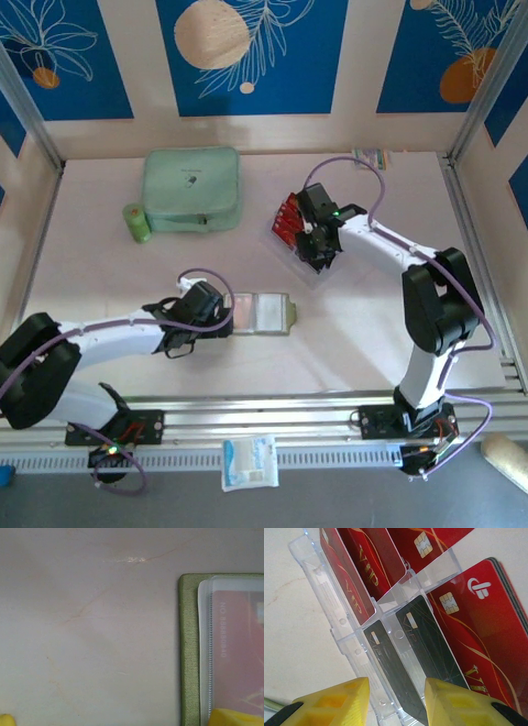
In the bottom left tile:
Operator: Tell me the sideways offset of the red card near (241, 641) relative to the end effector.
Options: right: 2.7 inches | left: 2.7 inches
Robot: right: 2.7 inches
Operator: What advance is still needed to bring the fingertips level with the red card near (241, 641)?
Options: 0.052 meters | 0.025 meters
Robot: 0.025 meters
